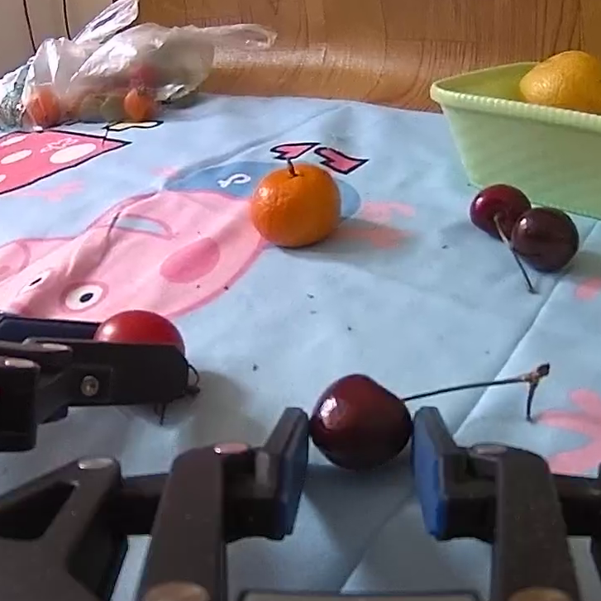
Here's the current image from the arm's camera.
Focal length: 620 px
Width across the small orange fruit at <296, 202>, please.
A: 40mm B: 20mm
A
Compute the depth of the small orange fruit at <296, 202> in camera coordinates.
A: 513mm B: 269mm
B
